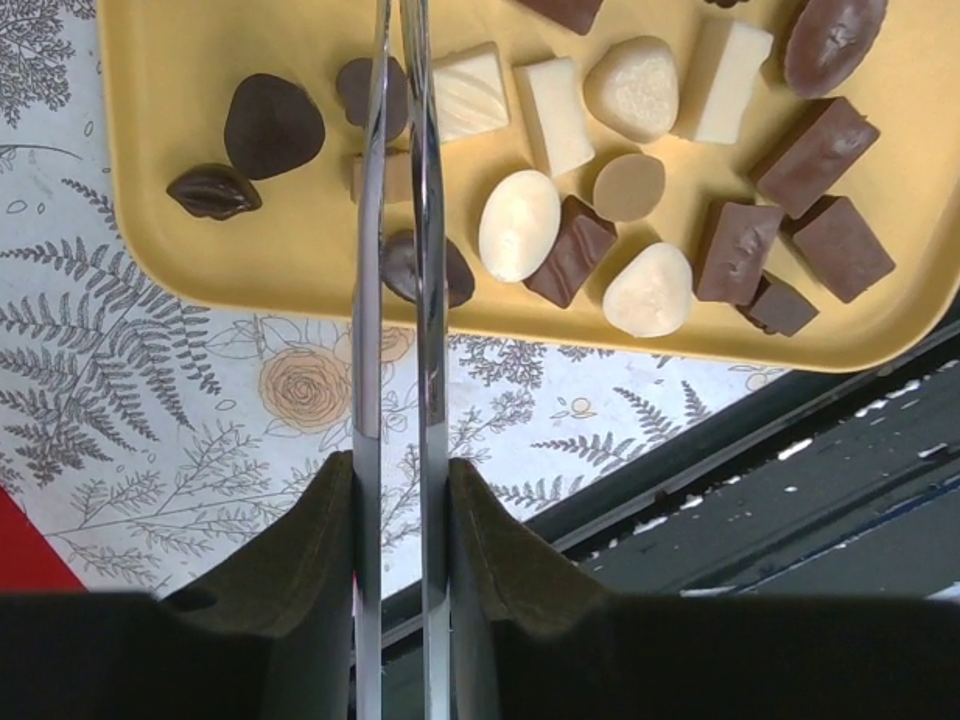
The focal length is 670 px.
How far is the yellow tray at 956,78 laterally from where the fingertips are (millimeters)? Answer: From here, 182 millimeters right.
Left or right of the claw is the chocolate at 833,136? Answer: The answer is right.
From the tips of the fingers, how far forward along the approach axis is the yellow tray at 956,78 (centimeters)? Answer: 13.9 centimeters in the pointing direction.
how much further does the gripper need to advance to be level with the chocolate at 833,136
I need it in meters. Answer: Around 0.119 meters forward.
